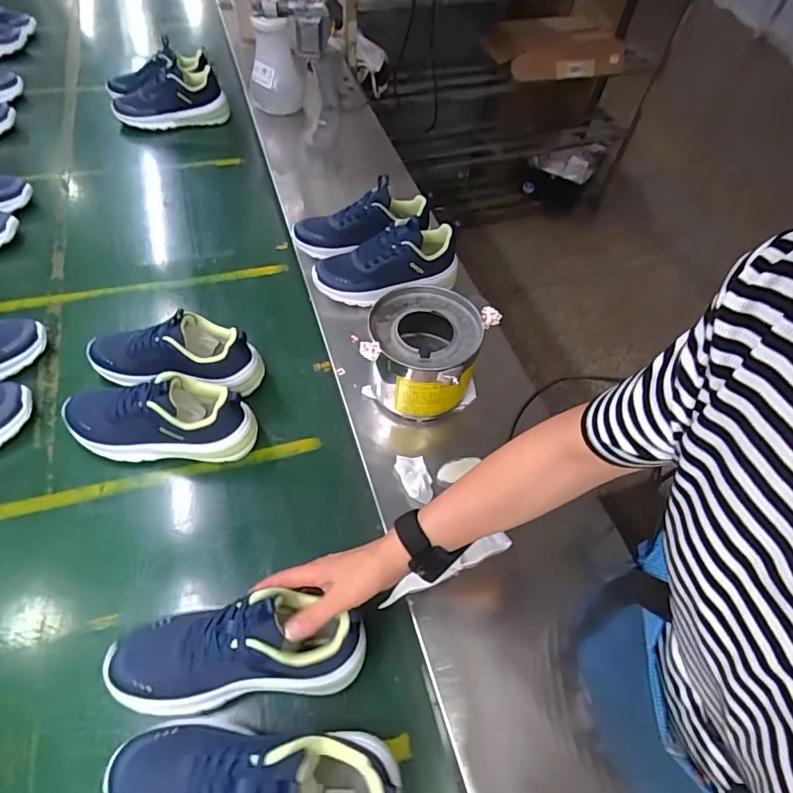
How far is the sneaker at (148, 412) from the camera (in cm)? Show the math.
Opposite edges: (61, 417), (256, 417)
True size across the view ≈ 23.5 cm
Apparent size = 256 − 61 = 195 px
Focal length ≈ 490 px
Depth = focal length × true size / apparent size = 490 × 23.5 / 195 = 59.1 cm
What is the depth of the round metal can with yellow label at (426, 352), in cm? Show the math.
Opposite edges: (425, 285), (425, 420)
True size across the view ≈ 17.9 cm
Apparent size = 420 − 285 = 135 px
Depth = focal length × true size / apparent size = 490 × 17.9 / 135 = 65.0 cm
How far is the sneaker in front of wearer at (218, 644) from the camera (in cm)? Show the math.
Opposite edges: (102, 669), (365, 631)
True size across the view ≈ 24.2 cm
Apparent size = √((365 − 102)² + (669 − 631)²) = 266 px
Depth = focal length × true size / apparent size = 490 × 24.2 / 266 = 44.6 cm
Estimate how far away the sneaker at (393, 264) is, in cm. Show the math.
Opposite edges: (312, 281), (455, 248)
True size across the view ≈ 22.0 cm
Apparent size = √((455 − 312)² + (281 − 248)²) = 147 px
Depth = focal length × true size / apparent size = 490 × 22.0 / 147 = 73.3 cm
